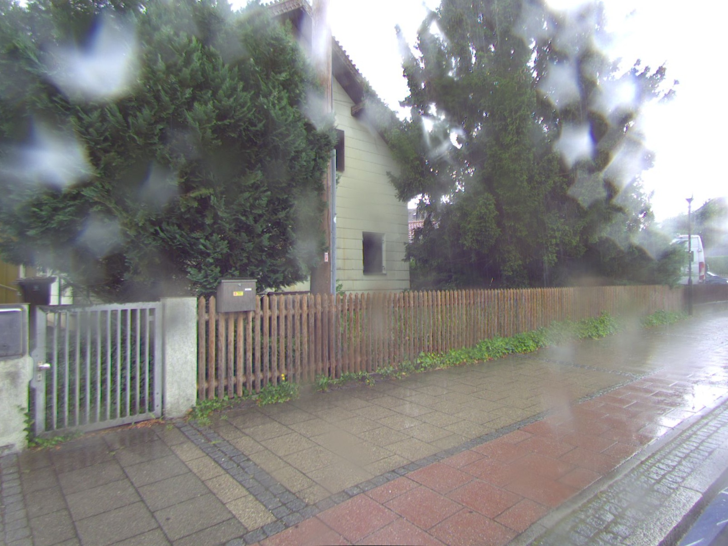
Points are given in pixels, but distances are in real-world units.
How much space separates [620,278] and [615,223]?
2.27 m

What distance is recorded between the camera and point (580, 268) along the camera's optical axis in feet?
43.9

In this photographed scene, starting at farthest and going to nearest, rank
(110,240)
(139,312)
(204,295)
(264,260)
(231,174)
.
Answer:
1. (264,260)
2. (231,174)
3. (204,295)
4. (139,312)
5. (110,240)

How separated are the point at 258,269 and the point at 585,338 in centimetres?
717

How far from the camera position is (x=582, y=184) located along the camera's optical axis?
31.7 feet

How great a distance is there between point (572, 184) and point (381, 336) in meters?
5.99

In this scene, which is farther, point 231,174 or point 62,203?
point 231,174

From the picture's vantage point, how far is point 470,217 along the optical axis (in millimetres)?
8896

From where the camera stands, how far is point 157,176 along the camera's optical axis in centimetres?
421

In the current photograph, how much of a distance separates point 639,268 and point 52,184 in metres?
14.3

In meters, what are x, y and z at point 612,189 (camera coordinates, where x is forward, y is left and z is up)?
(9.18, -5.11, 1.66)

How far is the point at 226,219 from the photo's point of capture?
4.51 metres

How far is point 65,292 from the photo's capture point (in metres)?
5.87

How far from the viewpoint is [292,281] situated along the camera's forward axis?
5.40m

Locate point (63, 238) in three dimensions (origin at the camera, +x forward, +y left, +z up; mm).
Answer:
(4327, 2837, 311)

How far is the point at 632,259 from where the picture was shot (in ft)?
41.4

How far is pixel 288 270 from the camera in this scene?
5.32 m

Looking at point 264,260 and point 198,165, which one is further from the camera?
point 264,260

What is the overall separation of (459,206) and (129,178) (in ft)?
20.6

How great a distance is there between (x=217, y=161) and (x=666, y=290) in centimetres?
1346

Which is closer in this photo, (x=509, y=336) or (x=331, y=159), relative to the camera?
(x=331, y=159)

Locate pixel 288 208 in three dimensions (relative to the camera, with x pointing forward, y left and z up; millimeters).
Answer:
(4998, 834, 683)

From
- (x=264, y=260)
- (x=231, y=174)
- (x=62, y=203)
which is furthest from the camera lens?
(x=264, y=260)
